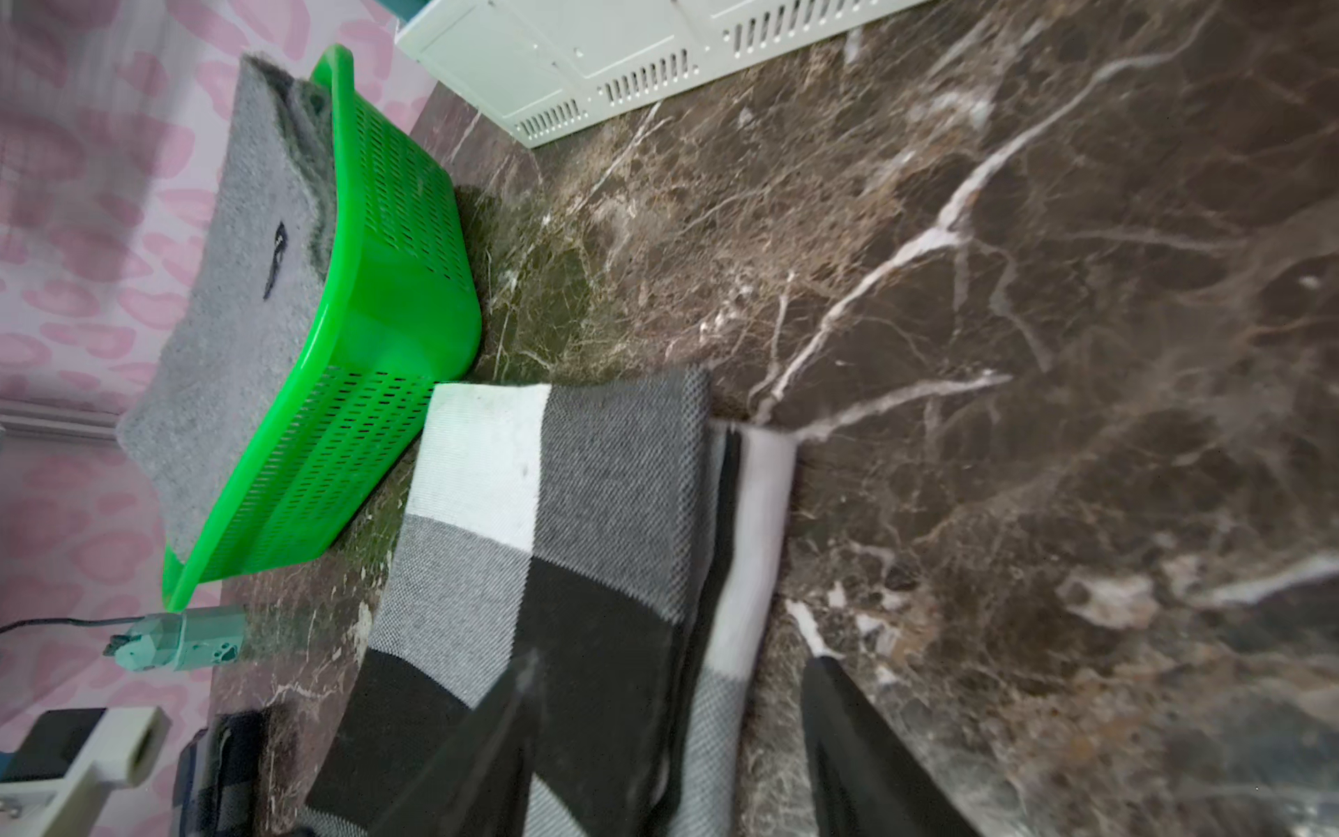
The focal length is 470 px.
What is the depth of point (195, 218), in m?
0.530
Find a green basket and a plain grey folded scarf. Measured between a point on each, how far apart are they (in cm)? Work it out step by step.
Green basket: at (390, 291), depth ≈ 25.2 cm
Plain grey folded scarf: at (239, 291), depth ≈ 34.9 cm
Difference in the image plane ≈ 17.2 cm
Depth difference = 34.9 − 25.2 = 9.7 cm
Distance = √(difference in the image plane² + depth difference²) = √(17.2² + 9.7²) = 19.7 cm
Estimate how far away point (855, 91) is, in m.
0.175
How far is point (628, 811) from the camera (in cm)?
15.9
